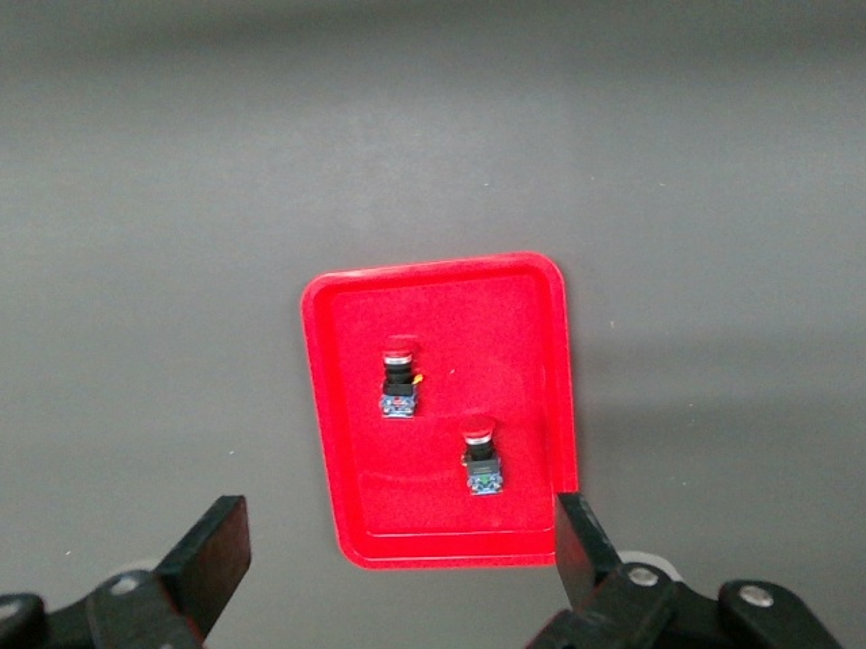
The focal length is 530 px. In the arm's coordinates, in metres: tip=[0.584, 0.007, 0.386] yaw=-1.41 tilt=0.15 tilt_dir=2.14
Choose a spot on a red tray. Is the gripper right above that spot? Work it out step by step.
Red tray: pixel (482, 318)
Going straight down, the gripper lands at: (477, 335)
Error right in the picture ~ 0.005 m
Error up in the picture ~ 0.017 m
Picture right, in the arm's axes = (cos(yaw), sin(yaw)) = (cos(-1.41), sin(-1.41)) = (0.160, -0.987)
Picture up, in the arm's axes = (-sin(yaw), cos(yaw)) = (0.987, 0.160)
Move = error right * picture right + error up * picture up = 0.005 * (0.160, -0.987) + 0.017 * (0.987, 0.160) = (0.018, -0.002) m
New position = tip + move = (0.584, 0.007) + (0.018, -0.002) = (0.602, 0.005) m
Distance to move = sqrt(0.018**2 + (-0.002)**2) = 0.018 m
Lined up (within 0.02 m)? 0.018 < 0.02, so yes
